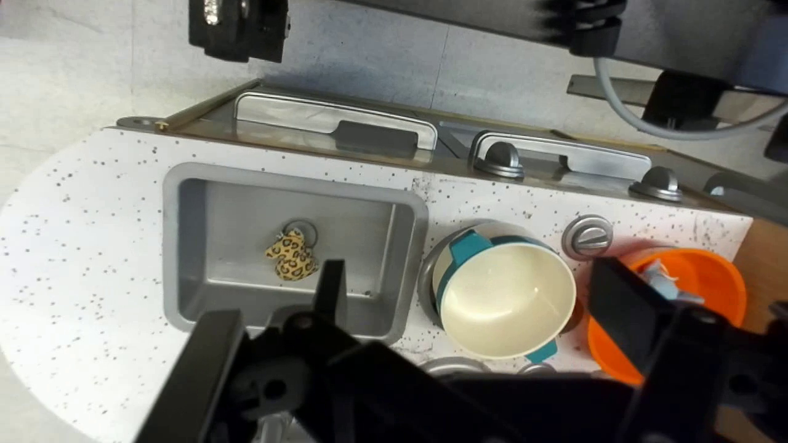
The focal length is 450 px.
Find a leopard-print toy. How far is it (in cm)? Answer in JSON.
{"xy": [297, 265], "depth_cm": 50.9}
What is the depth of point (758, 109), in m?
0.234
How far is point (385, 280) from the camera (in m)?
0.558
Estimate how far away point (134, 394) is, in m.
0.517
